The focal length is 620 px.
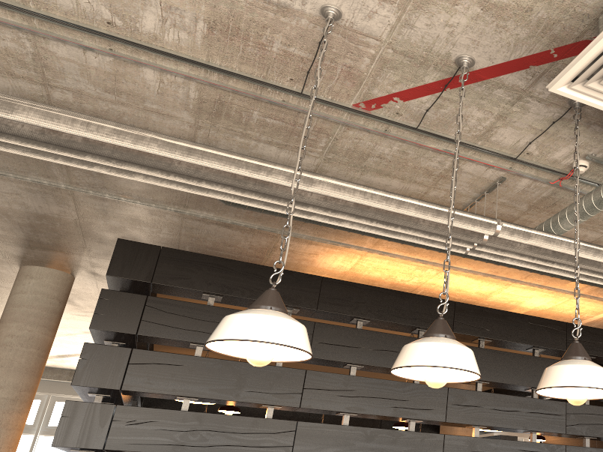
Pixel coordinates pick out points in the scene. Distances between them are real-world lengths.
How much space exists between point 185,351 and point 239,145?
17.9ft

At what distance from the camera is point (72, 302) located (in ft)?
29.7

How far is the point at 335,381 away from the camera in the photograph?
5157 millimetres

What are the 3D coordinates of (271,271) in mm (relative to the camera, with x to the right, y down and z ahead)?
(-218, 368, 5370)

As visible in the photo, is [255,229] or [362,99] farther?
[255,229]

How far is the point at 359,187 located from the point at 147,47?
4.21 ft

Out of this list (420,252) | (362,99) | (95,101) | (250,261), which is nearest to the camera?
(362,99)

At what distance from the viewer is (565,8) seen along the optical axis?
2.51m

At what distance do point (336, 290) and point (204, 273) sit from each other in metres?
1.02

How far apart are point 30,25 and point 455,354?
263 centimetres

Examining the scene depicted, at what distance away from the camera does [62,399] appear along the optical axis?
1508 cm

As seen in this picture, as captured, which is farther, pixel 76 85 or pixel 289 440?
pixel 289 440

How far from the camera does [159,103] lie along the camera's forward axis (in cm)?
401

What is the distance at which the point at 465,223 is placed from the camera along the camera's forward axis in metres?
3.87

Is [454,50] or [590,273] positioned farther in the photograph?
[590,273]

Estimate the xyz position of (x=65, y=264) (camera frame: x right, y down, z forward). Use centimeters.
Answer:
(-228, 40, 747)

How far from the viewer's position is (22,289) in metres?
7.58

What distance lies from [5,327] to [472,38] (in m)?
6.11

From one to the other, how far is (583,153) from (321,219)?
1.74m

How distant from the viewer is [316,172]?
445 centimetres

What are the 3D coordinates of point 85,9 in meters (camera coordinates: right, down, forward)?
(-0.95, -1.00, 3.33)

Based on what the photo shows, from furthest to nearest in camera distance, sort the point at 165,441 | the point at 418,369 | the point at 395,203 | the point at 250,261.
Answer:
1. the point at 250,261
2. the point at 165,441
3. the point at 395,203
4. the point at 418,369

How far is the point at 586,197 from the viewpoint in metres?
3.67
